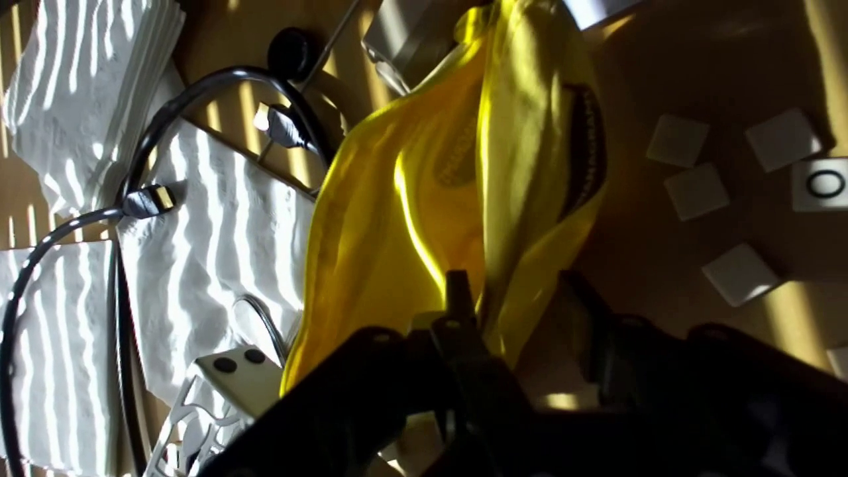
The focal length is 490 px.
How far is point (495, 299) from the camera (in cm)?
15.3
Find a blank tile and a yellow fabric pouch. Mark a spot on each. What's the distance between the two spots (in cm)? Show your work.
Blank tile: pixel (696, 187), depth ≈ 19.6 cm
Yellow fabric pouch: pixel (464, 191), depth ≈ 17.7 cm
Offset in the image plane ≈ 9.5 cm
Depth offset = 19.6 - 17.7 = 1.9 cm
Total distance = sqrt(offset in the image plane^2 + depth offset^2) = sqrt(9.5^2 + 1.9^2) = 9.7 cm
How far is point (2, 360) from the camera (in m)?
0.38
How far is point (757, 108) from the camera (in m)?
0.19
